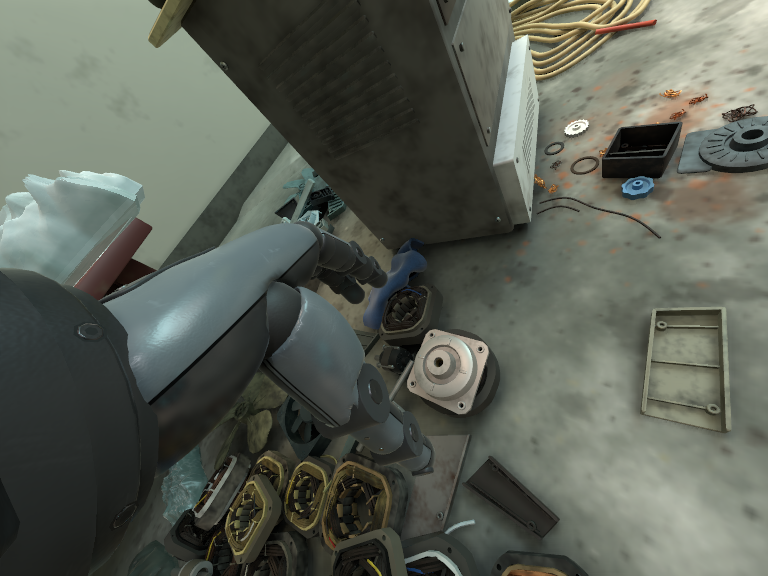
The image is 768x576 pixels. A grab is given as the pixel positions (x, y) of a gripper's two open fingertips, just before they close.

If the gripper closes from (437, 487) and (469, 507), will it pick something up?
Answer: Yes

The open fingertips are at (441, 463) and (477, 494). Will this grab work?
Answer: No

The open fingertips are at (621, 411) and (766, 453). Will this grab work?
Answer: No

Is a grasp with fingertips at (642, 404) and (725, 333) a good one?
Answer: No

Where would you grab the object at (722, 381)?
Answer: [[628, 354], [747, 375]]

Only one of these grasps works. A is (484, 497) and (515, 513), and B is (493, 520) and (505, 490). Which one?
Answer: B

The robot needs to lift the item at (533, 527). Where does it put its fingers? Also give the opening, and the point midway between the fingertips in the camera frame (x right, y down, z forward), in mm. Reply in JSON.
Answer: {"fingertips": [[501, 523], [507, 493]], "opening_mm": 24, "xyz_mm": [108, 198, 252]}

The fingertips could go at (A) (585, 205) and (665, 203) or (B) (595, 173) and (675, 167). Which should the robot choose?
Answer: B

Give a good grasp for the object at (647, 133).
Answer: [[594, 168], [679, 167]]

